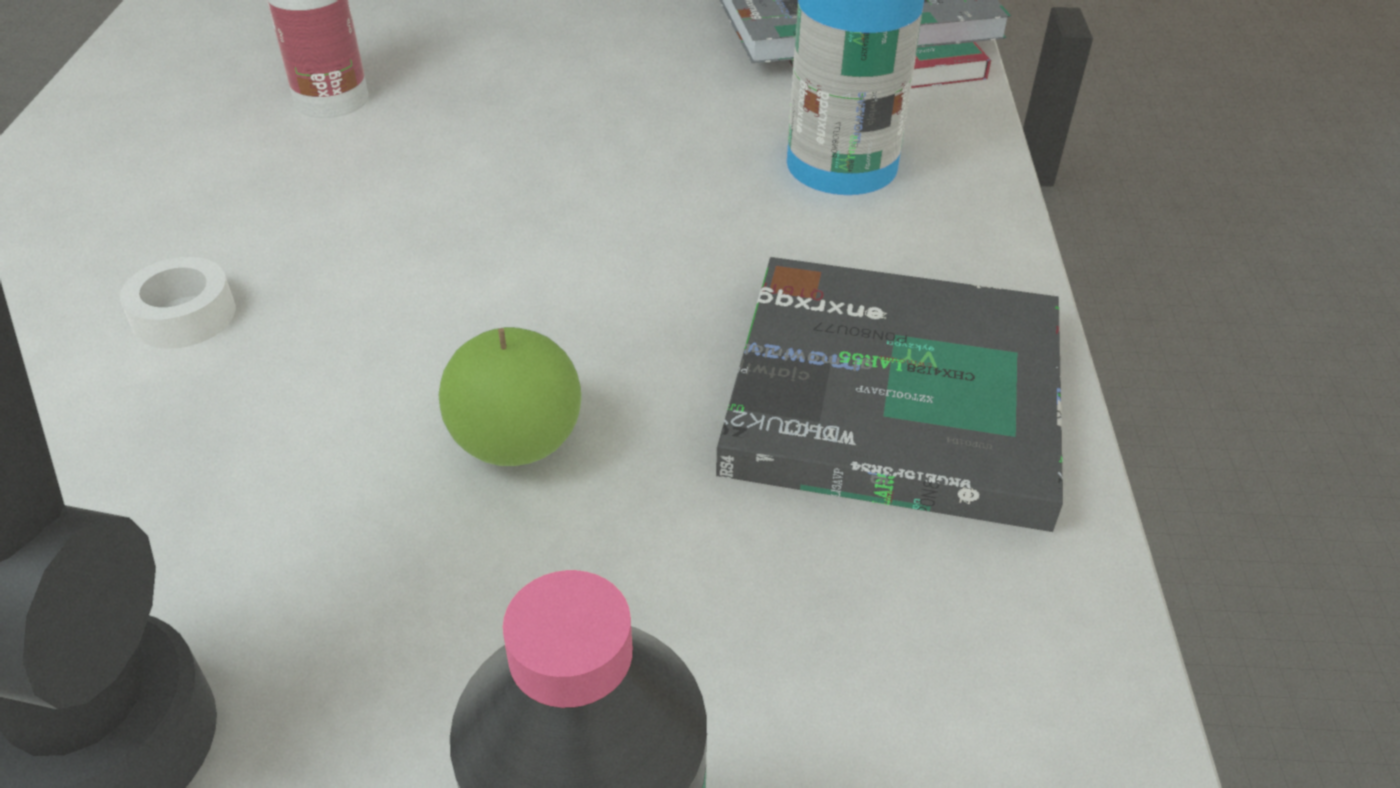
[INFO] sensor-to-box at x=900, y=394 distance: 20.5 inches
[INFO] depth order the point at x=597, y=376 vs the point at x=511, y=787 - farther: the point at x=597, y=376
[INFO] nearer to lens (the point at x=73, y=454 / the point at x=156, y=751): the point at x=156, y=751
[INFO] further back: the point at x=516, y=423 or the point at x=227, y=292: the point at x=227, y=292
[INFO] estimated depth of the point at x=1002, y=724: 16.7 inches
